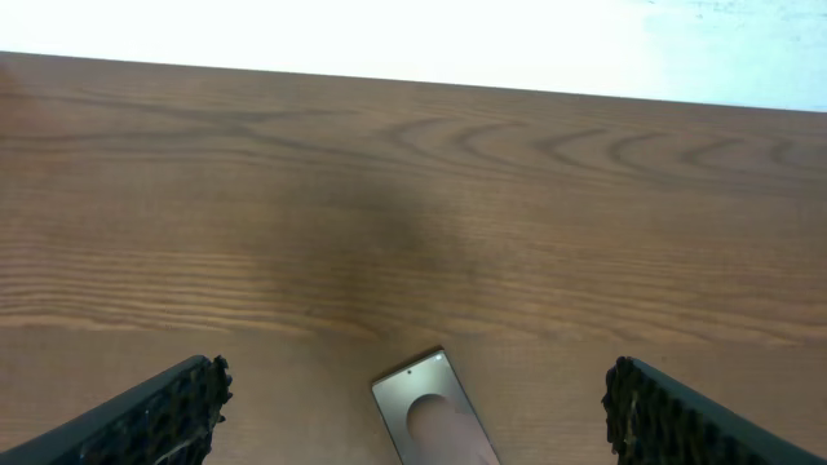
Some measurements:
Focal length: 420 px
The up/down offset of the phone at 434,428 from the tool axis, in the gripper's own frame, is 24.0 cm down.
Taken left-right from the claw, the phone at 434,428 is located 1.6 cm right.
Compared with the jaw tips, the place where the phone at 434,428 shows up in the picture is lower.
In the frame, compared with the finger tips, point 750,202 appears higher.
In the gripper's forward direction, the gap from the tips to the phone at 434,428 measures 18.1 cm.
